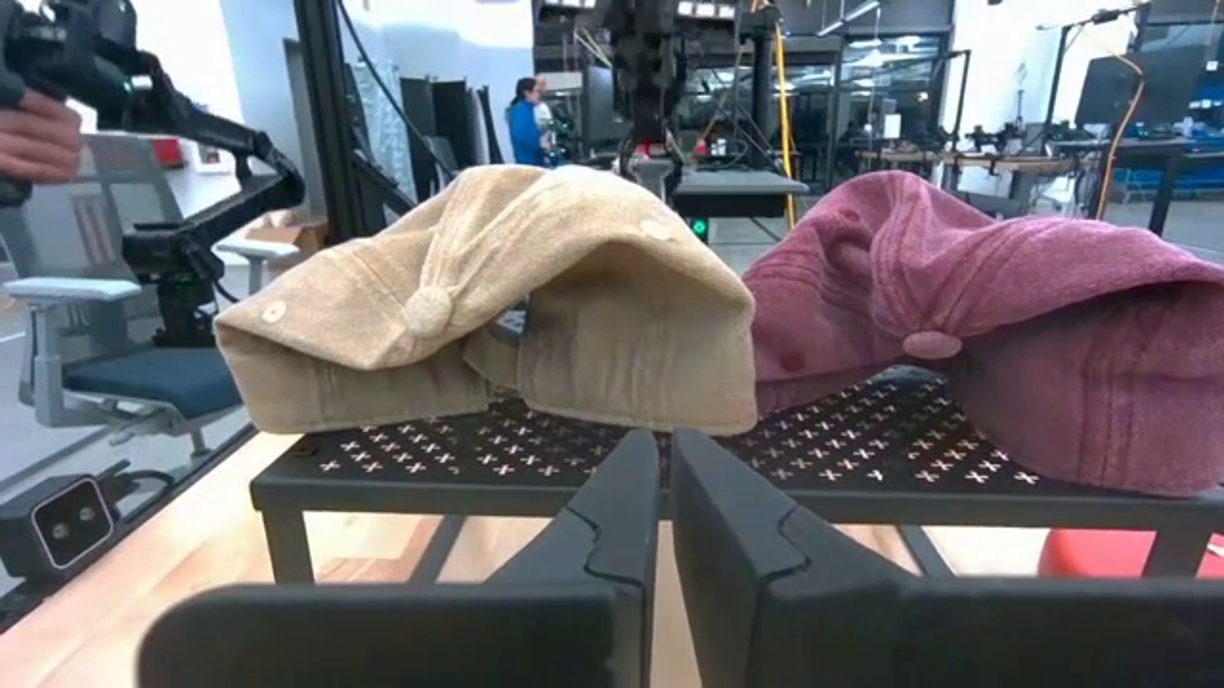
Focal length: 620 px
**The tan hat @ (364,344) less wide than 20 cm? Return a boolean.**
True

